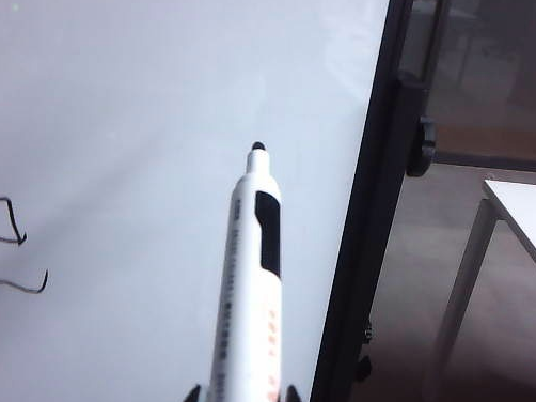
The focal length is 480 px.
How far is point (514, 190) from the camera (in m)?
1.26
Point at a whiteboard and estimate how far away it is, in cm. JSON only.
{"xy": [115, 80], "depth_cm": 36.2}
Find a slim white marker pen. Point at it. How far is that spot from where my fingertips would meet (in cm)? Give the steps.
Where the fingertips would meet: pixel (245, 396), depth: about 9.6 cm
Slim white marker pen: pixel (243, 395), depth: about 9.3 cm
Forward = object depth - fingertip depth = 9.3 - 9.6 = -0.3 cm
Right of the fingertips: about 0.0 cm
Down from the fingertips: about -0.1 cm
Straight-line distance = sqrt(forward^2 + right^2 + down^2) = sqrt((-0.3)^2 + 0.0^2 + (-0.1)^2) = 0.3 cm
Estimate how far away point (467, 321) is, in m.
1.95
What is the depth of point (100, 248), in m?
0.43
